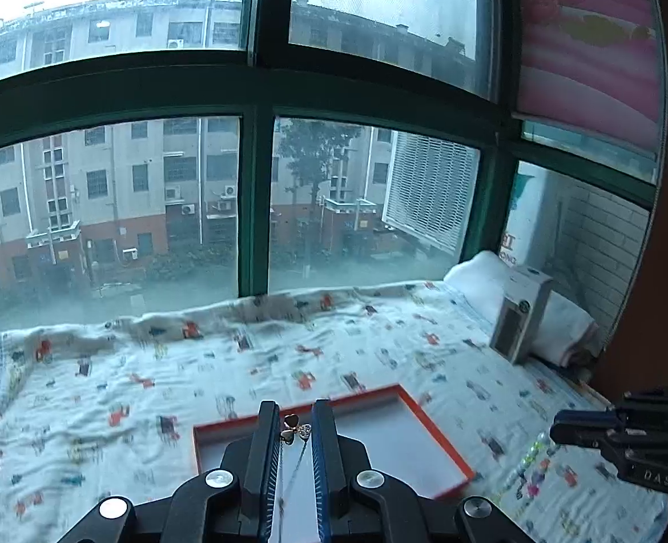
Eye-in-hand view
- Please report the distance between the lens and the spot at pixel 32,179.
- 393 mm
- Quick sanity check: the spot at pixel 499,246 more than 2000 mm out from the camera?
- no
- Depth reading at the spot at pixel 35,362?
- 413 mm
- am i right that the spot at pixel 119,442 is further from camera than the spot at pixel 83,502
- yes
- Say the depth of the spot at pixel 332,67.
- 531 mm
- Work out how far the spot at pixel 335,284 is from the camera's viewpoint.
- 772 mm
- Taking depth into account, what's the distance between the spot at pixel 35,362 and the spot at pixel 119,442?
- 244 mm
